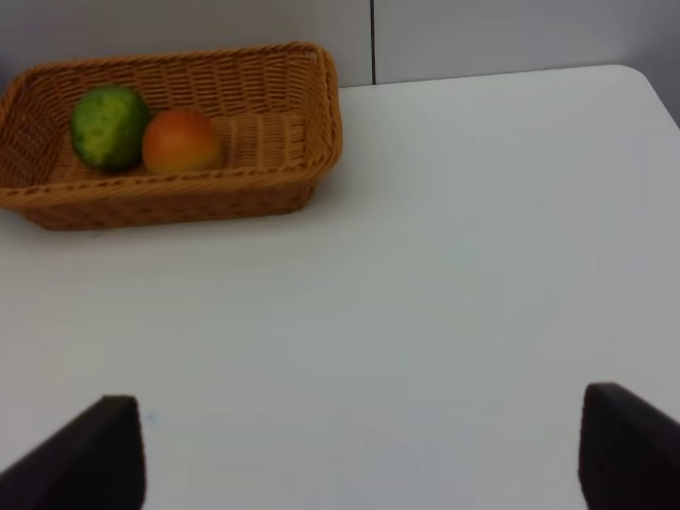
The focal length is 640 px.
Input: Tell me whether the jaws would still fall short of the green citrus fruit once pushed 20 centimeters along their axis.
Output: Yes
Input: For the green citrus fruit, what's the left/right correction for the gripper (centimetres)? Count right as positive.
Output: -18.2
